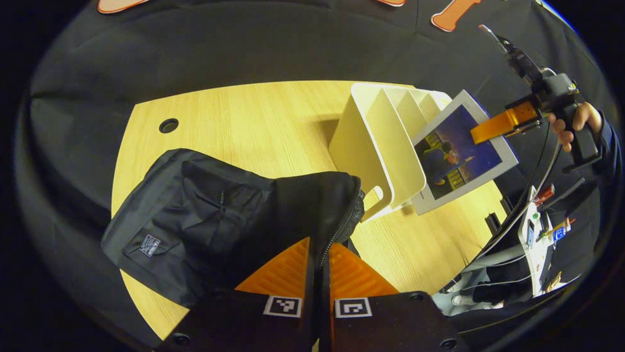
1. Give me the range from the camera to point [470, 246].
44.4cm
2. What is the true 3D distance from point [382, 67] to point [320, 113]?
33.8cm
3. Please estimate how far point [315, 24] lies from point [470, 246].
84.0cm
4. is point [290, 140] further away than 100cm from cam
No
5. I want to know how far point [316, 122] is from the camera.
53.2cm
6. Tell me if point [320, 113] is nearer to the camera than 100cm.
Yes
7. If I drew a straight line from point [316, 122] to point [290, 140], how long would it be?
10.5cm
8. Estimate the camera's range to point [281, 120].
51.0cm
